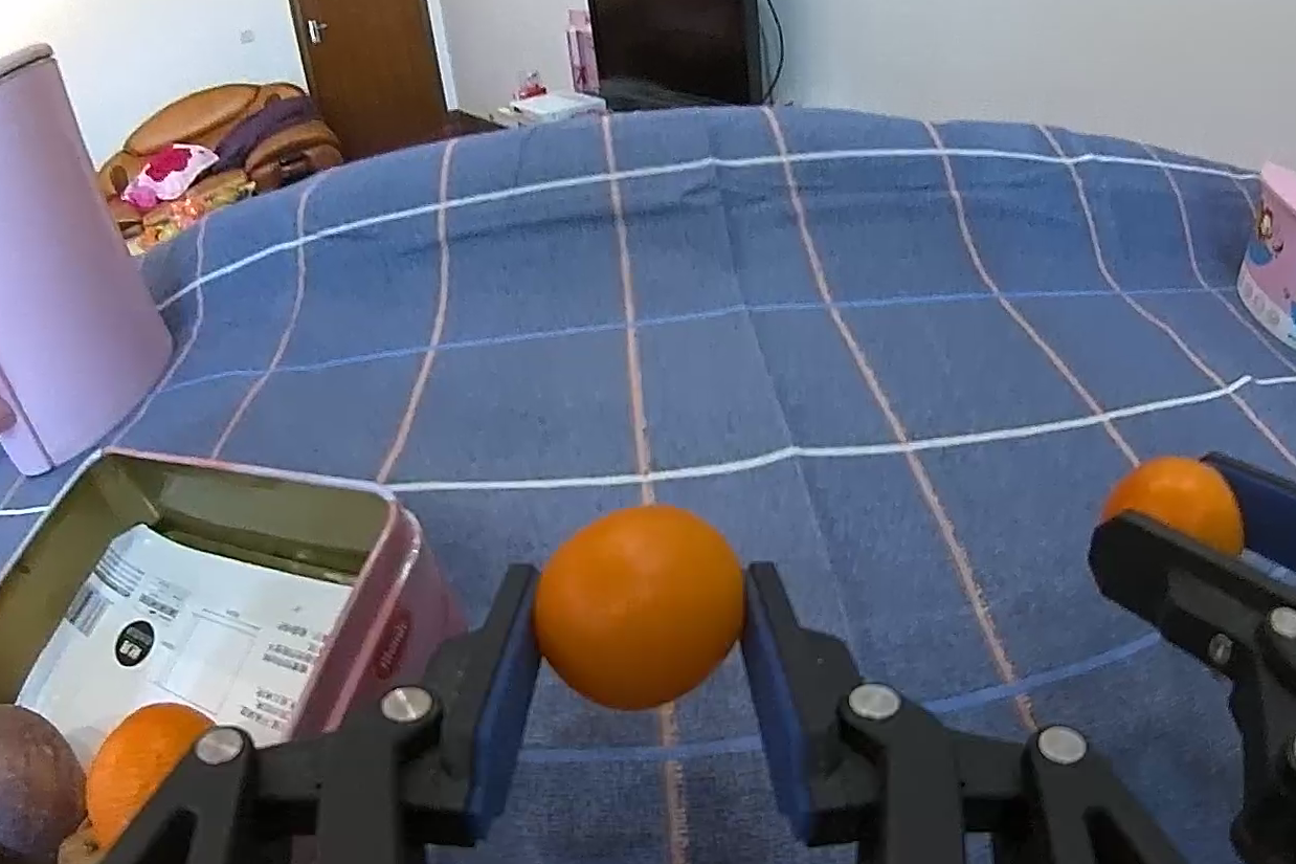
Query: Can the hand, opened 2 centimeters, get around the orange located at column 638, row 599? Return a boolean.
Result: false
Query: What is the depth value of the orange located at column 638, row 599 in centimetres? No need to be exact.
Result: The camera is 10 centimeters from the orange located at column 638, row 599.
